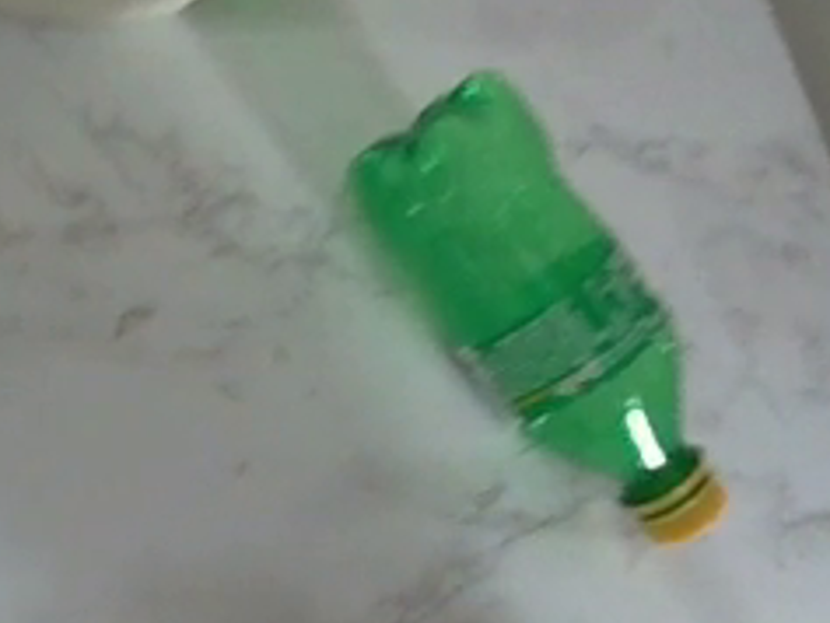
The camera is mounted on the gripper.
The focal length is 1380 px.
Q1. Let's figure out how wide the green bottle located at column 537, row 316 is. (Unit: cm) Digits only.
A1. 6.2

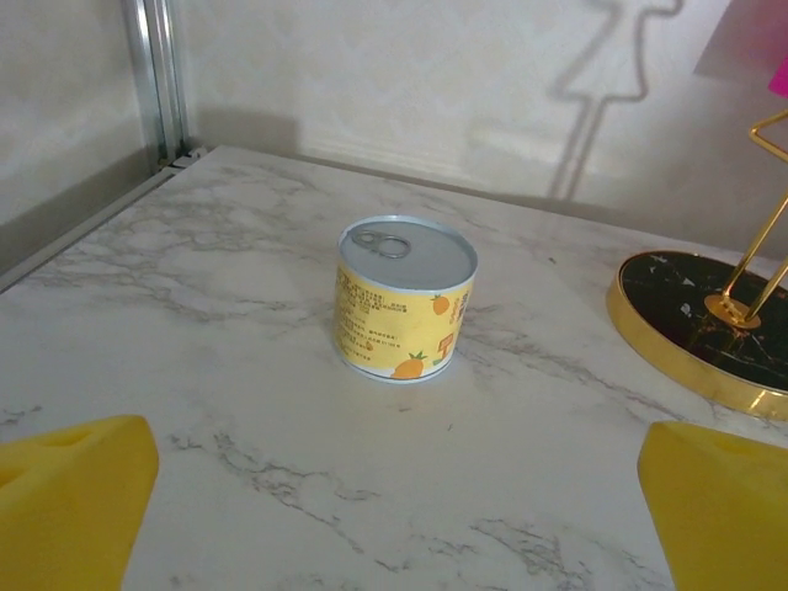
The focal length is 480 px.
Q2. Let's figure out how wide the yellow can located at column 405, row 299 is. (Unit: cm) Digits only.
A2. 6.9

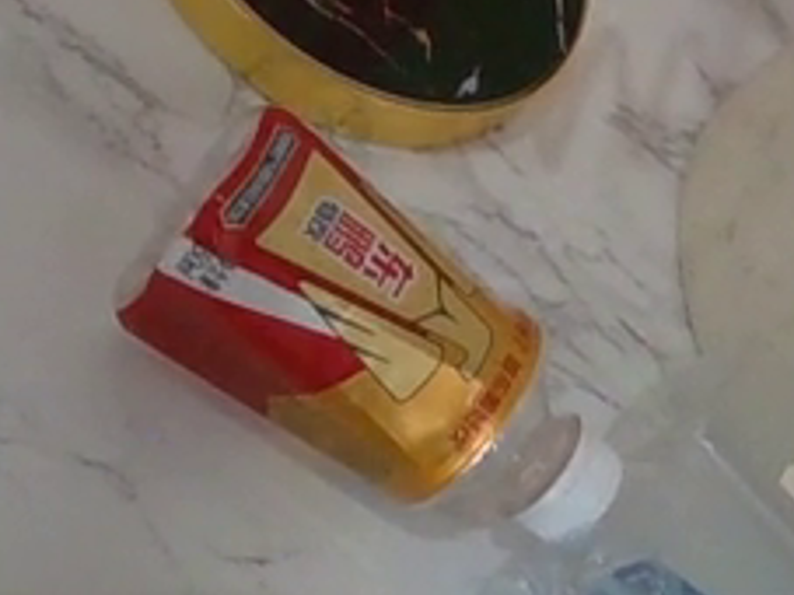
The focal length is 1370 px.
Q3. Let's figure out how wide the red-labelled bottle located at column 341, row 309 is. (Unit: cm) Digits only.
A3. 5.7

